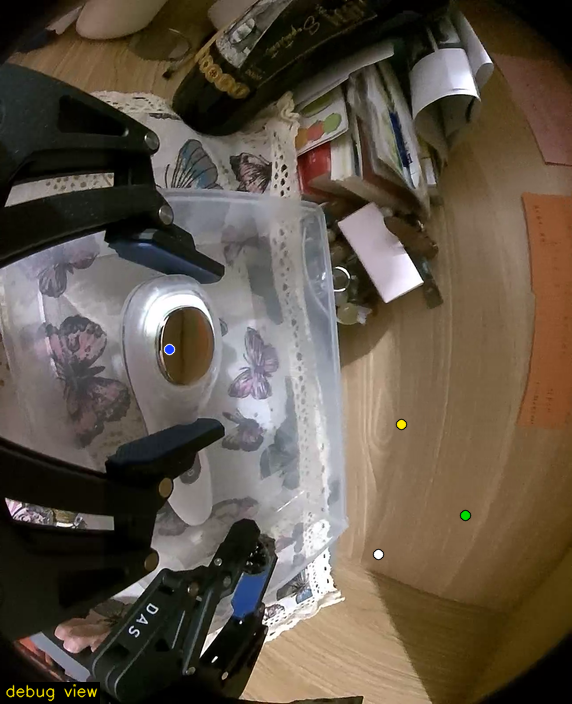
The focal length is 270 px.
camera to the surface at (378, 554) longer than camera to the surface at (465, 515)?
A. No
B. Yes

B

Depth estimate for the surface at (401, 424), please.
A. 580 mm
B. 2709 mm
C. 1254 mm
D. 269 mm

D

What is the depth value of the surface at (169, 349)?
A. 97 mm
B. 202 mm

A

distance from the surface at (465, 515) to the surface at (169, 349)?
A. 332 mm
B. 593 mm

A

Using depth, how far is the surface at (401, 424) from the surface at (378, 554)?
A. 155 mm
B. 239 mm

B

